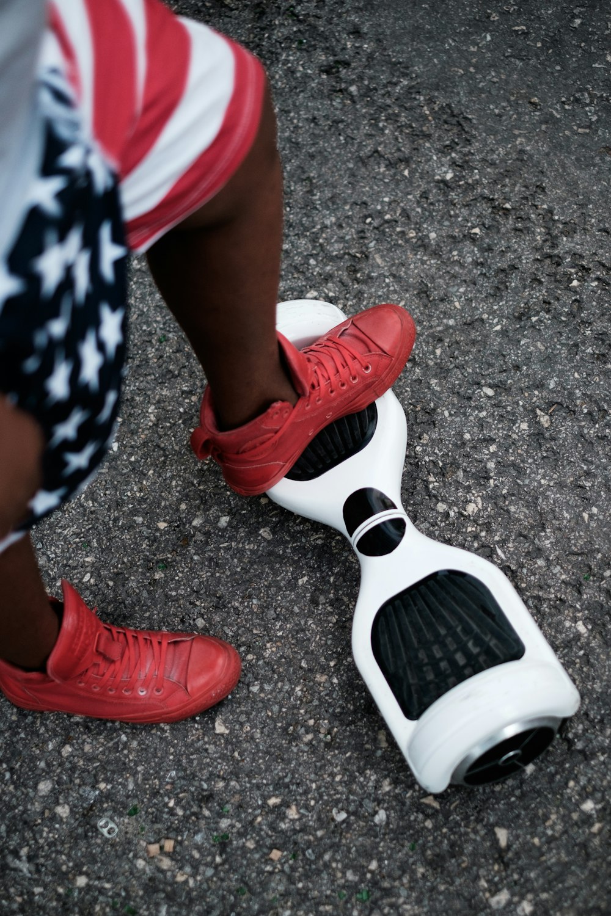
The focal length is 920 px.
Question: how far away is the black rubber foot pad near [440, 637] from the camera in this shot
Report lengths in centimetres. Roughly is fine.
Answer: About 92 centimetres.

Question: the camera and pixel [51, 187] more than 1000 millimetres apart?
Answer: No.

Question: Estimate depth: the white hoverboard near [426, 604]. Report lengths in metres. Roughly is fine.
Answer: Around 0.95 metres.

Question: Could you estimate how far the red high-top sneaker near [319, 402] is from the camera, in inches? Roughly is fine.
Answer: Around 39 inches.

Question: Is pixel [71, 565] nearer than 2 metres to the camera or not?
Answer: Yes.

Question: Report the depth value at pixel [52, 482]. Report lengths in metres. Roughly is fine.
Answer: Estimated at 0.64 metres.

